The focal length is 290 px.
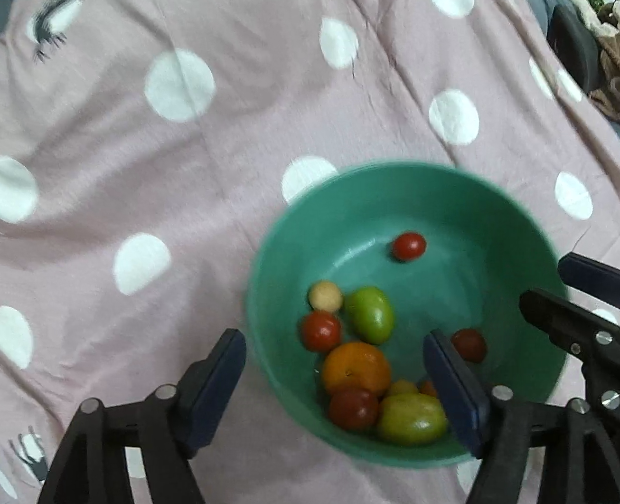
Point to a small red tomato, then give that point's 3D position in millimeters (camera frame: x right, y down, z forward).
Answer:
(408, 246), at (84, -5, 237)

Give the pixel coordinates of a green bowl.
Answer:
(289, 232)

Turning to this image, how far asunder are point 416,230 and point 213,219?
205 mm

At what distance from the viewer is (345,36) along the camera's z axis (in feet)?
0.960

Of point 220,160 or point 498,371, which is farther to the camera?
point 220,160

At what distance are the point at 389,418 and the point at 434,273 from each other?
0.454 feet

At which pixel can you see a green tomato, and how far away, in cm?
[369, 315], 19.8 cm

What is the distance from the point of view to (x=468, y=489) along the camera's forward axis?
0.132 m

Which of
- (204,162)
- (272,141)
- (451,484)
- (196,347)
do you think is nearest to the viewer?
(451,484)

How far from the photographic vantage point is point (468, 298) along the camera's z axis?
0.220m

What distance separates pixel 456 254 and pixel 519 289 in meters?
0.068

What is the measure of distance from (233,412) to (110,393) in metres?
0.149

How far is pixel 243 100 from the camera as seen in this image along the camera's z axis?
26.8 cm

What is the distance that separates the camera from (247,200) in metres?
0.310

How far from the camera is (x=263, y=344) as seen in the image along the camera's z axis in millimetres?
149

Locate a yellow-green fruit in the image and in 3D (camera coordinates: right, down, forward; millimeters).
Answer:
(411, 417), at (55, 92, 136)

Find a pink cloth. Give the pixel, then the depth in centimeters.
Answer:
[194, 161], 27.0 centimeters

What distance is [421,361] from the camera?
20.1 cm

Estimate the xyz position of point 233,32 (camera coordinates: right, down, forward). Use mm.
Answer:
(-80, -210, 215)

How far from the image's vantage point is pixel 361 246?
9.86 inches

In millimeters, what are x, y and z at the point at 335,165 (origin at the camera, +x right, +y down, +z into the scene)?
(29, -101, 326)

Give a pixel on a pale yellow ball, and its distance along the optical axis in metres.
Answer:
[325,295], 0.220 metres
